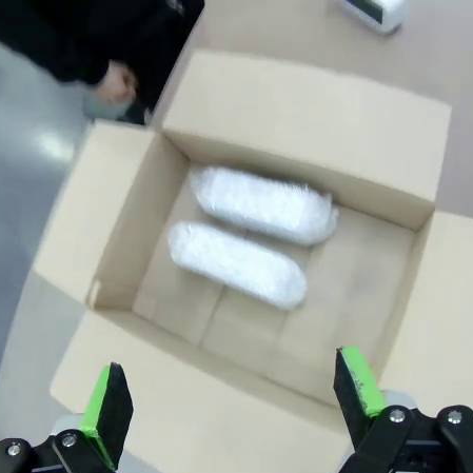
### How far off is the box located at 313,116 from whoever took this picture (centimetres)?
40.4 cm

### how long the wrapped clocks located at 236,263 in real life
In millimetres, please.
183 mm

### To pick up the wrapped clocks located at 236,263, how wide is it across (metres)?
0.059 m

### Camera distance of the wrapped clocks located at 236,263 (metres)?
0.439 m

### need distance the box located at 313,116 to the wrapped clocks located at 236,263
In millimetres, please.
193 mm

